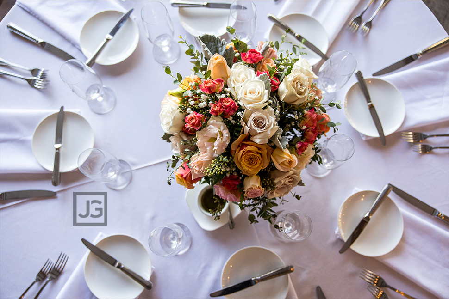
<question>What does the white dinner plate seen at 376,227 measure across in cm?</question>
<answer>approx. 16.1 centimetres</answer>
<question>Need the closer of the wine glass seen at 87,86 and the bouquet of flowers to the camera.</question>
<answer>the bouquet of flowers</answer>
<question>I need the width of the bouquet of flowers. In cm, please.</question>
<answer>approx. 35.7 centimetres</answer>
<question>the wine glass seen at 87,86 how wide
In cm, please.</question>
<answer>approx. 7.6 centimetres</answer>
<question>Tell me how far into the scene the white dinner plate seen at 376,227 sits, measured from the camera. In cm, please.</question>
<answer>approx. 87.7 centimetres</answer>
